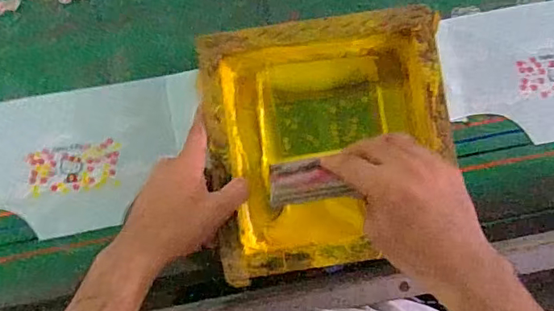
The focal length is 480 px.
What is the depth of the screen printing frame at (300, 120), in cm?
49.5
